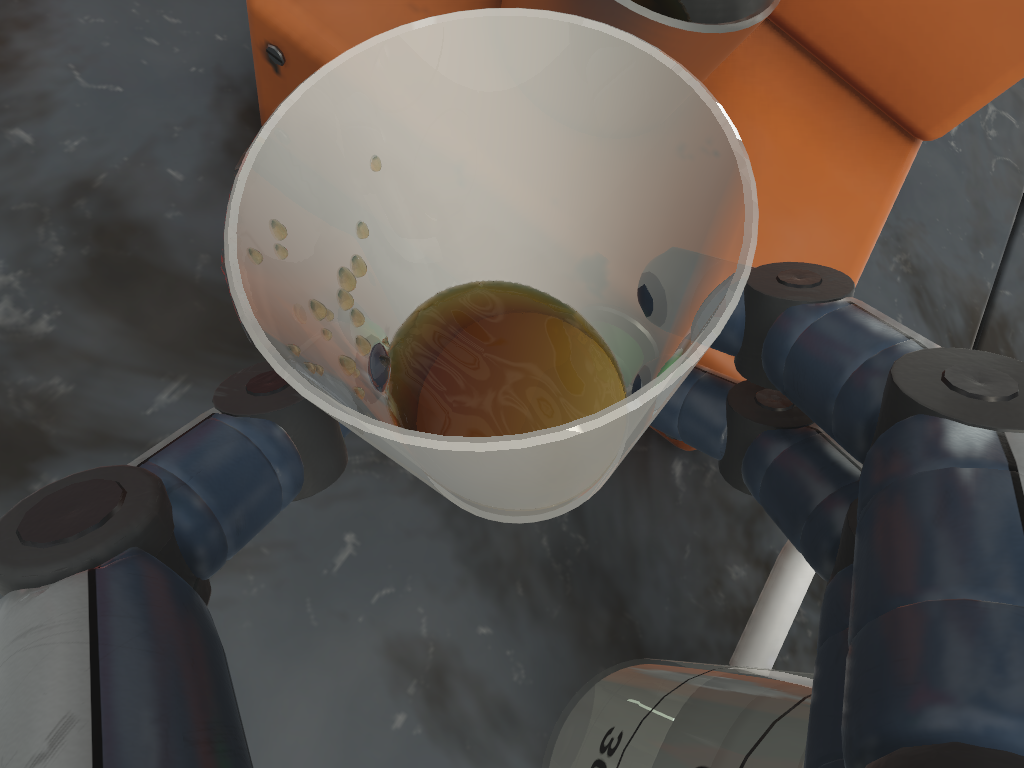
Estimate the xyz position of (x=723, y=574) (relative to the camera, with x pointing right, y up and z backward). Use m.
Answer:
(0.084, -0.076, -0.251)

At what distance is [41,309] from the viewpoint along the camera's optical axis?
0.21 m

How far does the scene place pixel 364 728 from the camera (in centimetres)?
20.0

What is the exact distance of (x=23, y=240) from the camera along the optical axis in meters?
0.21

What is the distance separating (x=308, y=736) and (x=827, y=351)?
0.19 metres

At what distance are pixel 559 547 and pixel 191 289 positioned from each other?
0.16 metres

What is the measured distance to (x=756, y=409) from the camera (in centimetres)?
11.0

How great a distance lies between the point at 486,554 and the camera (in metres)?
0.23

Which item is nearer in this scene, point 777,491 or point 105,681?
point 105,681

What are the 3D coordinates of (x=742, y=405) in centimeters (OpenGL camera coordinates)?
(4.1, -0.4, -11.1)

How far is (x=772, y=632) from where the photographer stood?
20.0 cm

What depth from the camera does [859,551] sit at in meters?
0.06

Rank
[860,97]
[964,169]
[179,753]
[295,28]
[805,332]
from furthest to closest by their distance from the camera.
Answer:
[964,169] → [860,97] → [295,28] → [805,332] → [179,753]

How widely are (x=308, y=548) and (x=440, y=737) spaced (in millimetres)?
75

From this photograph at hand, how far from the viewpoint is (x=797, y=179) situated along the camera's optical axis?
229mm

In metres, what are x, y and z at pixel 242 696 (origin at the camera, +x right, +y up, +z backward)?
(-0.083, -0.096, -0.193)

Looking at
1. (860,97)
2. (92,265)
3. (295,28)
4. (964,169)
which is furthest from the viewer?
(964,169)

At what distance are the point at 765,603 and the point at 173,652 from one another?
188 mm

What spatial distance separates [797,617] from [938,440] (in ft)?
0.73

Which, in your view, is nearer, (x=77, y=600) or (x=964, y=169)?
(x=77, y=600)

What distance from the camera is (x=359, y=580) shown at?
0.21 m

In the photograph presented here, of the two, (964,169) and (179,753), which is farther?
(964,169)

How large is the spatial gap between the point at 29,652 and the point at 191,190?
214mm
